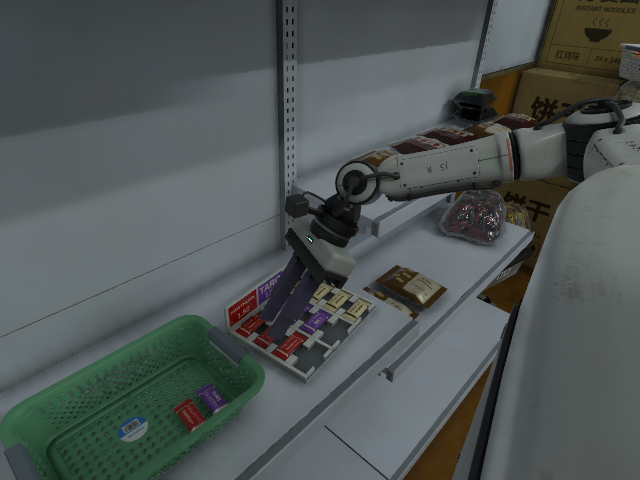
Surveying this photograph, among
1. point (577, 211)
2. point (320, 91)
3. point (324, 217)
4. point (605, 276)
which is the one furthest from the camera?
point (320, 91)

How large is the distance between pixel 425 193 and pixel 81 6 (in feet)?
1.671

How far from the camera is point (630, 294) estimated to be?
3.19 inches

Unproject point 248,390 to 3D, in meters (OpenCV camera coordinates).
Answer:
(-0.101, 0.212, 0.591)

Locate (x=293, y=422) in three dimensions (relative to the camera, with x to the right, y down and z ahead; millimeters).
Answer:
(-39, 272, 624)

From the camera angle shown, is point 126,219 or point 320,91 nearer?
point 126,219

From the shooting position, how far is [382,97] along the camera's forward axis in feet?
3.613

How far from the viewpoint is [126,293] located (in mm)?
752

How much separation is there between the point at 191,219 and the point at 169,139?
6.32 inches

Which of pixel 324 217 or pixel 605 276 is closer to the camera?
pixel 605 276

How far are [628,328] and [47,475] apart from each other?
663mm

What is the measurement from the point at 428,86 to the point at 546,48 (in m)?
1.090

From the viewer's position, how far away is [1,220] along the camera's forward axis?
565 mm

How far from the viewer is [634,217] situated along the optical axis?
109 millimetres

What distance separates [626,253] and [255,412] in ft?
2.046

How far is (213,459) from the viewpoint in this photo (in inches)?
22.51

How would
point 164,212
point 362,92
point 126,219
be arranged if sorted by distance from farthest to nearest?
point 362,92 → point 164,212 → point 126,219

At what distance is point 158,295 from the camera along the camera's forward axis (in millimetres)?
806

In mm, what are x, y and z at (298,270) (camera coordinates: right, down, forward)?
(-34, 48, 660)

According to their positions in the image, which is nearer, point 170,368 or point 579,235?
point 579,235

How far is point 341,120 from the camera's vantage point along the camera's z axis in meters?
1.013

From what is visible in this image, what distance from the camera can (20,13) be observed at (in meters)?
0.498

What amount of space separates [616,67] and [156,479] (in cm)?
218.7
